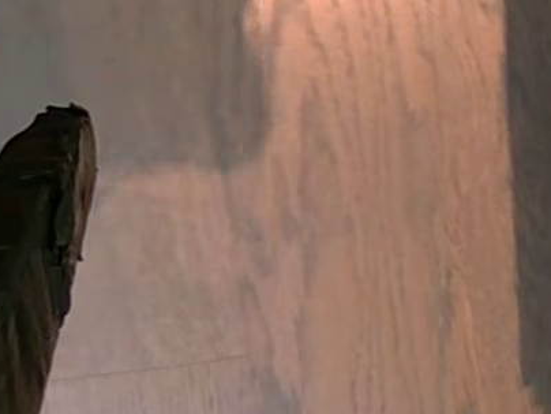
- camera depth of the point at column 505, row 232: 0.55 meters
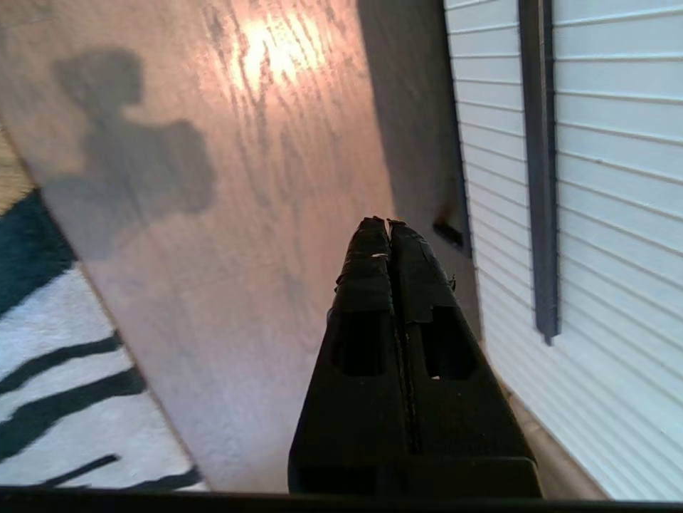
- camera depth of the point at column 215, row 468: 0.71 meters
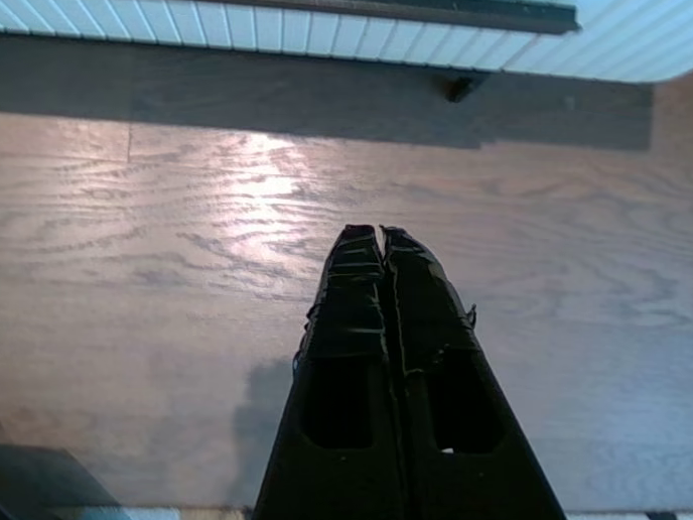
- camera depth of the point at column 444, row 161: 0.70 meters
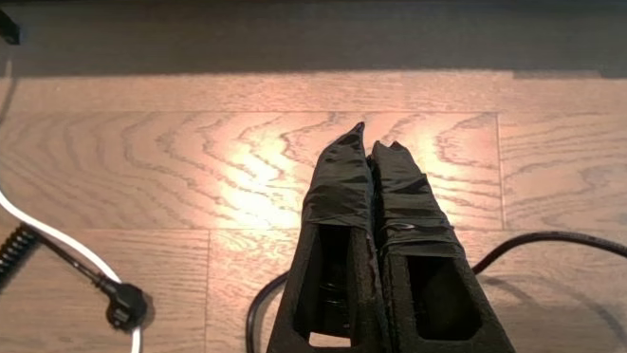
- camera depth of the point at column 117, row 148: 0.68 meters
